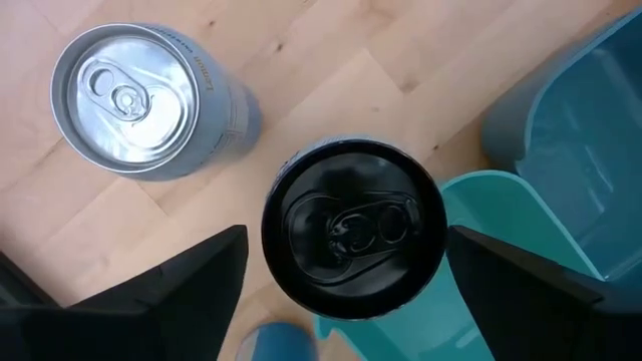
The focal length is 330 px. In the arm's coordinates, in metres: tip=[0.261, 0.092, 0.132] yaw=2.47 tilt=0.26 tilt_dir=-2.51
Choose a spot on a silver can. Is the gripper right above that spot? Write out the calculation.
Silver can: pixel (131, 95)
Spot straight below the gripper: (353, 240)
Gap right in the image ≈ -0.081 m
Gap up in the image ≈ 0.051 m
Image right, in the arm's axes = (cos(yaw), sin(yaw)) = (cos(2.47), sin(2.47)) = (-0.783, 0.622)
Image up, in the arm's axes = (-sin(yaw), cos(yaw)) = (-0.622, -0.783)
Move = gap right · image right + gap up · image up = -0.081 · (-0.783, 0.622) + 0.051 · (-0.622, -0.783) = (0.032, -0.090) m
New position = tip + move = (0.261, 0.092) + (0.032, -0.090) = (0.293, 0.002) m
Length of the move = √(0.032² + (-0.090)²) = 0.096 m
Lined up (within 0.02 m)? 0.096 ≥ 0.02, so no
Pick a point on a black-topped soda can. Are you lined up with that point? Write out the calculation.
Black-topped soda can: pixel (353, 230)
Spot straight below the gripper: (353, 240)
Gap right in the image ≈ -0.002 m
Gap up in the image ≈ 0.006 m
Image right, in the arm's axes = (cos(yaw), sin(yaw)) = (cos(2.47), sin(2.47)) = (-0.783, 0.622)
Image up, in the arm's axes = (-sin(yaw), cos(yaw)) = (-0.622, -0.783)
Move = gap right · image right + gap up · image up = -0.002 · (-0.783, 0.622) + 0.006 · (-0.622, -0.783) = (-0.002, -0.006) m
New position = tip + move = (0.261, 0.092) + (-0.002, -0.006) = (0.259, 0.086) m
Length of the move = √((-0.002)² + (-0.006)²) = 0.006 m
Lined up (within 0.02 m)? 0.006 < 0.02, so yes
